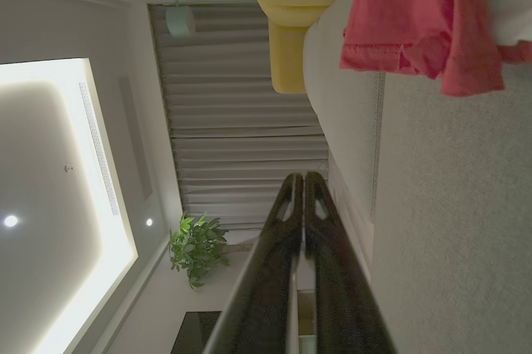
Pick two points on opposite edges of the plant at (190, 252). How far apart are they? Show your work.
Real span ~ 74.0 cm
Edge pixels: (172, 267), (221, 228)
Span in pixels = sqrt((221 - 172)**2 + (267 - 228)**2) = 63 px
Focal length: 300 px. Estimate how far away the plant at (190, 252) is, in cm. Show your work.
Depth = focal length * real span / span in pixels = 300 * 74.0 / 63 = 352.4 cm
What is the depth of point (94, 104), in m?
2.61
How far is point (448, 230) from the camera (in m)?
0.21
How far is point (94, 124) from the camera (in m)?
2.64
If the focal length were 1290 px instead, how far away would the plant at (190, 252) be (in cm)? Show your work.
Depth = focal length * real span / span in pixels = 1290 * 74.0 / 63 = 1515.2 cm
